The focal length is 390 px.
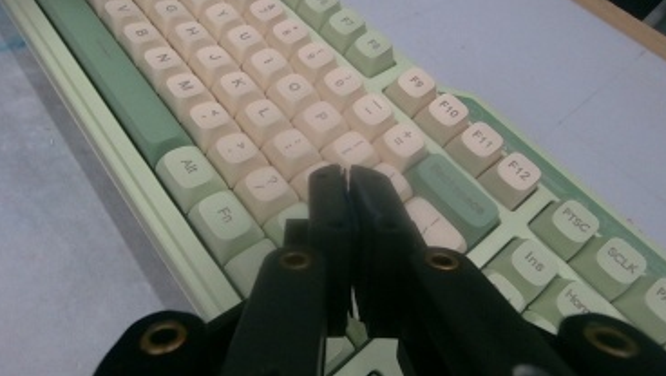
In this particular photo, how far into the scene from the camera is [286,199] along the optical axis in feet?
0.45

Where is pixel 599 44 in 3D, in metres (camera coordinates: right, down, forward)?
(0.205, -0.111, 0.311)

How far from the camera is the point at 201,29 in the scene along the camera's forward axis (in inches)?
6.92

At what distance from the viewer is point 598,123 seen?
254mm

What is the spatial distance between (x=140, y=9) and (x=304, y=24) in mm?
80

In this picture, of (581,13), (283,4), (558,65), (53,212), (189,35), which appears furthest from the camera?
(581,13)

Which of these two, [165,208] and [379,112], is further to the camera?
[379,112]

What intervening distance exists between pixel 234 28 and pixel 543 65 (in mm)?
215

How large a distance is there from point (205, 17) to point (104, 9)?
0.04 metres

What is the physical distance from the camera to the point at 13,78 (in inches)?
6.91

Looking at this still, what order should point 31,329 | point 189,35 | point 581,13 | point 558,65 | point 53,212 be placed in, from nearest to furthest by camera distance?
point 31,329, point 53,212, point 189,35, point 558,65, point 581,13

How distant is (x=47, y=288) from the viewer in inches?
5.16

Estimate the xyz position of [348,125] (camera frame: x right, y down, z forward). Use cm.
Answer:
(0.6, -2.6, 16.4)

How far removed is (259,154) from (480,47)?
199mm

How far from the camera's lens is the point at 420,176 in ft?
0.50

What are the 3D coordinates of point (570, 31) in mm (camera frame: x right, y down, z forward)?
(184, -121, 312)

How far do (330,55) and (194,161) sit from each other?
79 millimetres

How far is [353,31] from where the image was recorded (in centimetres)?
18.6

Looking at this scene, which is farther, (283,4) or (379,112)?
(283,4)

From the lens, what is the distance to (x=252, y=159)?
0.14 metres

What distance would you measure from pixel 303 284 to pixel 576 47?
32.3cm

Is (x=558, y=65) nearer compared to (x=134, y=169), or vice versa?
(x=134, y=169)

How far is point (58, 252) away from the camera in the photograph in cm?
13.8
